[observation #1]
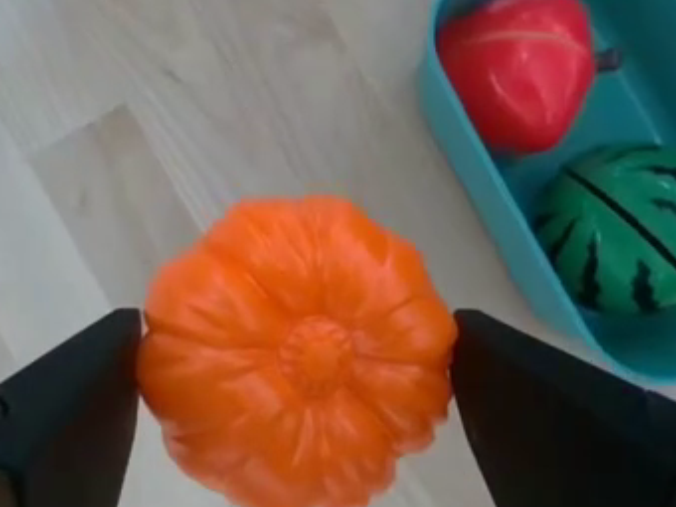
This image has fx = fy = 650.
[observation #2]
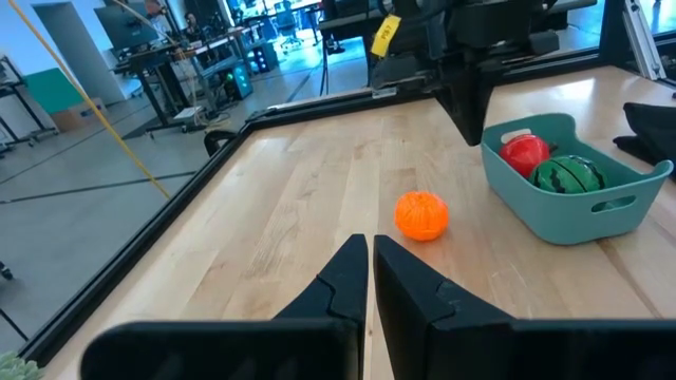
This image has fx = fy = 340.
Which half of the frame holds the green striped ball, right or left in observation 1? right
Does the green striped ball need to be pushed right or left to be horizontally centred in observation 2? left
